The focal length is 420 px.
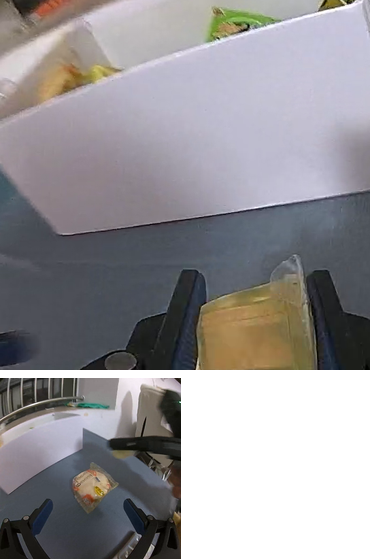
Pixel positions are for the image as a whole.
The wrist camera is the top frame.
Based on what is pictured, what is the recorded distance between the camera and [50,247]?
1.161 ft

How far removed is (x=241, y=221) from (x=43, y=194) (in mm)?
159

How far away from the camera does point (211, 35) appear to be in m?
0.312

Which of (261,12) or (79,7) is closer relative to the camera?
(261,12)

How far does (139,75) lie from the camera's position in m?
0.216

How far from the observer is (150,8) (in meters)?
0.398

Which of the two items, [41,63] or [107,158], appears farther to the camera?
[41,63]

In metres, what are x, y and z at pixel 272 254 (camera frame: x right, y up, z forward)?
(0.051, -0.041, 0.240)

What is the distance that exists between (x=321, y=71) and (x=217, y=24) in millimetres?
158

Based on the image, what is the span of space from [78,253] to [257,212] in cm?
15.1

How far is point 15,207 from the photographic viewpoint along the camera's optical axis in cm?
44.6

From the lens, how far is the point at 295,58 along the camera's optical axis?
0.186 metres

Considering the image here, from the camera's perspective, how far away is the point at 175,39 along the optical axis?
41.2 centimetres

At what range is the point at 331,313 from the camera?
0.091 m

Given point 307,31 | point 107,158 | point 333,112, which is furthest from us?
point 107,158

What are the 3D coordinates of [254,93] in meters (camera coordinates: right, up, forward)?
(0.035, 0.046, 0.206)

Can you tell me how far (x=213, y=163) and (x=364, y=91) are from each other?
9.9cm

